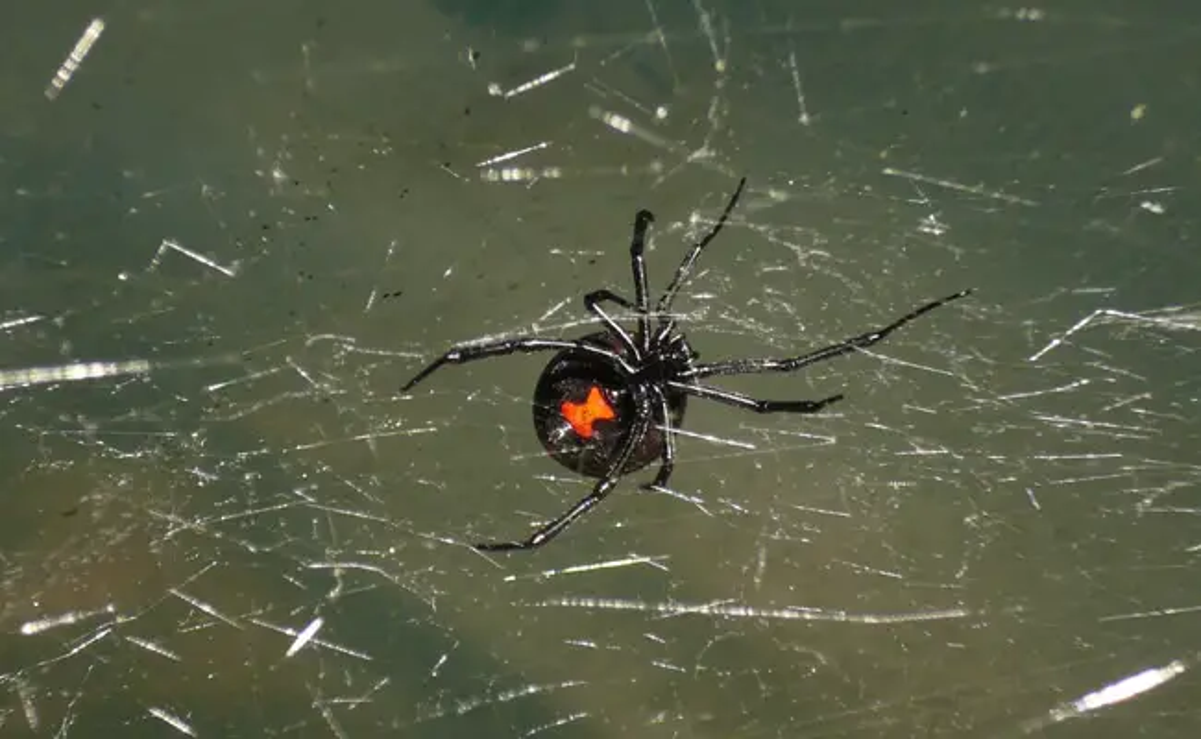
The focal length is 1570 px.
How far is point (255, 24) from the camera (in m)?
0.108
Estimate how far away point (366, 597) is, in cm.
11.2
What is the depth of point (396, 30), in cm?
10.9
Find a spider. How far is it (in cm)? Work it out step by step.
Pixel: (634, 383)
Edges: (401, 388), (967, 294)
Apparent size = sqrt((967 - 401)**2 + (388 - 294)**2) = 574 px
Real size ~ 3.7 cm
Distance = focal length * real size / apparent size = 1570 * 3.7 / 574 = 10.1 cm
